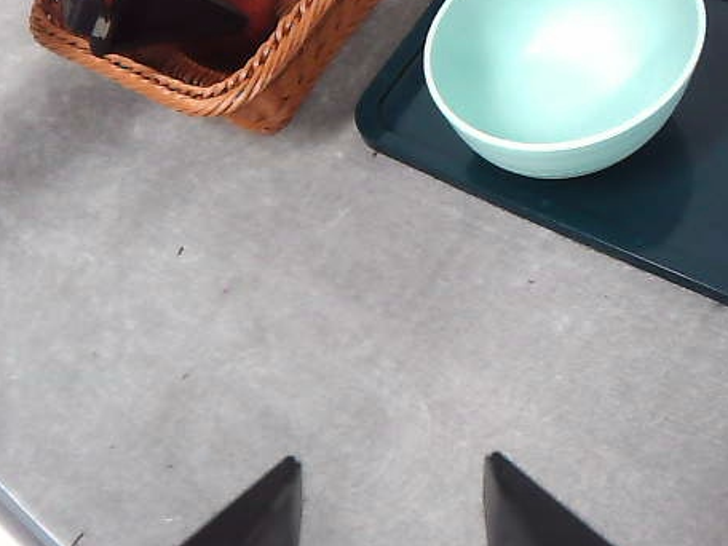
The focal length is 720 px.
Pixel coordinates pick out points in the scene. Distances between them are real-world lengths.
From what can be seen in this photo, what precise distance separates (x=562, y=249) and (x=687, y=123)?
0.282 ft

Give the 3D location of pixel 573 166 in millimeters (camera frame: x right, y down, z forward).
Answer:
(91, -46, 311)

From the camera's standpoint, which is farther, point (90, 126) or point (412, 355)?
point (90, 126)

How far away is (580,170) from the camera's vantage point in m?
0.316

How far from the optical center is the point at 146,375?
0.377m

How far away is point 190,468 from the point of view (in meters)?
0.343

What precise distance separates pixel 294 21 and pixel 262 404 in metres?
0.193

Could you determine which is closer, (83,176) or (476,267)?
(476,267)

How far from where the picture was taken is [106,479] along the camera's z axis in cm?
35.6

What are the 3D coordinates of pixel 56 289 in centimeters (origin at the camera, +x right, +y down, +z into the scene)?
(-17.7, 1.0, 42.4)

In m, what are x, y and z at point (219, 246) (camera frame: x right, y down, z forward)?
(-0.080, -0.014, 0.401)

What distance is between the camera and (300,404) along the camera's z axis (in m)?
0.340

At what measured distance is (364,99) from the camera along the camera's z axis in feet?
1.347

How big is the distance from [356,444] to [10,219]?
283mm

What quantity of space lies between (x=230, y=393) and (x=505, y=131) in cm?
18.8

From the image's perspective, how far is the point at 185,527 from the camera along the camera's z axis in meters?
0.330

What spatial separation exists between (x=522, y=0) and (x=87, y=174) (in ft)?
0.919

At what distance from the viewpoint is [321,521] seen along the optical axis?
311 mm

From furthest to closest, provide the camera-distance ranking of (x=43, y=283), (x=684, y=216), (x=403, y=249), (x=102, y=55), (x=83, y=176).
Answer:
(x=83, y=176)
(x=43, y=283)
(x=102, y=55)
(x=403, y=249)
(x=684, y=216)

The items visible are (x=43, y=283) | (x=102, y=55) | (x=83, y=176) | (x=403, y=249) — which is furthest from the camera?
(x=83, y=176)

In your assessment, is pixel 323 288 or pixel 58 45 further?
pixel 58 45

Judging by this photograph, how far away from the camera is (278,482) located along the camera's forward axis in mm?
109

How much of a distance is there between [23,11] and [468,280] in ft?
1.402
